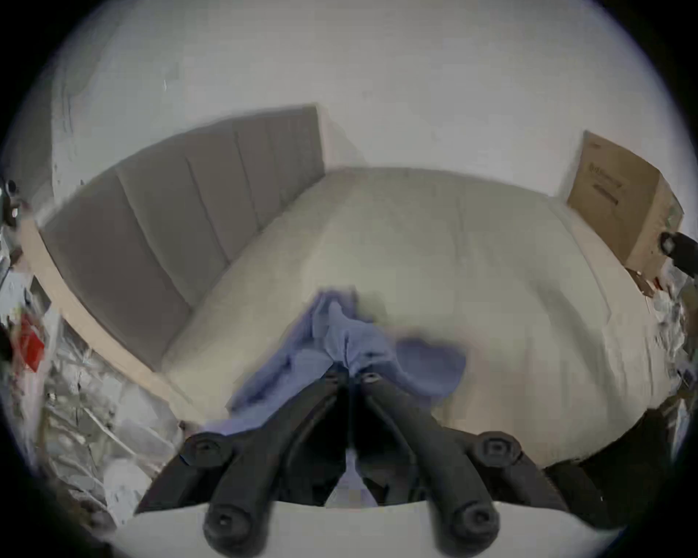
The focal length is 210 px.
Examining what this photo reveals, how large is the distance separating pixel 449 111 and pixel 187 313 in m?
1.258

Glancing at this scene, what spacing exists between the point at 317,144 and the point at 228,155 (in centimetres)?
59.0

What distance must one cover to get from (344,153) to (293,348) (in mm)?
1053

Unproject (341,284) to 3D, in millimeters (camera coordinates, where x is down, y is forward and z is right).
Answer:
(10, 399, -14)

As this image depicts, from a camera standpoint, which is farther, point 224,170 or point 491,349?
point 224,170

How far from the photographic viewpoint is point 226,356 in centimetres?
30.3

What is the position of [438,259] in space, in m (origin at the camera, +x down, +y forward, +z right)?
(-0.043, 0.425, 0.194)

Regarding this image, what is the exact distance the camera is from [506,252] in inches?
16.75

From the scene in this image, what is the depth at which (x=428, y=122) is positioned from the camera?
30.58 inches

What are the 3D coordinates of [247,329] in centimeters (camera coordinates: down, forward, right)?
(9.1, 34.3, -18.5)

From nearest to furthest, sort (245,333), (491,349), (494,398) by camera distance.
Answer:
(494,398) < (491,349) < (245,333)

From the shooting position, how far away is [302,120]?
700mm

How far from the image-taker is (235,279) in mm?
445

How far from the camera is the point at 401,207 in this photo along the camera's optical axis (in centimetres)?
61.9

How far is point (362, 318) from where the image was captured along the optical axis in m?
0.338

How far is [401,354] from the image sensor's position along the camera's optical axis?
263mm

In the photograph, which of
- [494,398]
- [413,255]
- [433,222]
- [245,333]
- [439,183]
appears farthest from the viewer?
[439,183]

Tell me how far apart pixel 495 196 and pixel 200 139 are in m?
1.017

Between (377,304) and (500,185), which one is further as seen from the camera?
(500,185)

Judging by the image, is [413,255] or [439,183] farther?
[439,183]

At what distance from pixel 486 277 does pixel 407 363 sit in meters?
0.267

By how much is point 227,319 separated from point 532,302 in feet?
2.005

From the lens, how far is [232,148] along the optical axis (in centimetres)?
41.1
